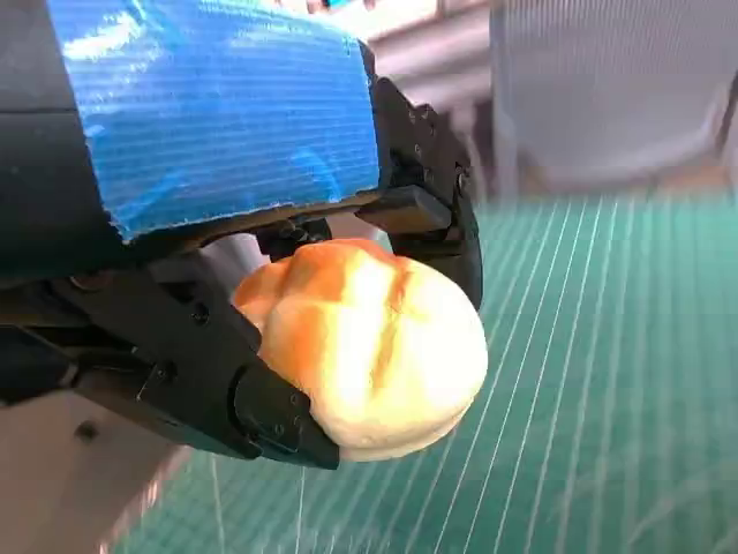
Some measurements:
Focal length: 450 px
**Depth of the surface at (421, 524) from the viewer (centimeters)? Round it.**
About 18 cm.

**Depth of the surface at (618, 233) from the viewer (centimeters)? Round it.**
About 30 cm.

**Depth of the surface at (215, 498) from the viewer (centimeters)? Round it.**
About 21 cm.

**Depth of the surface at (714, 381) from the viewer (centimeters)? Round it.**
About 19 cm.

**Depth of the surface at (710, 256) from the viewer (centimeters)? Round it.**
About 26 cm.

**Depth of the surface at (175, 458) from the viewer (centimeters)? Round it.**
About 24 cm.

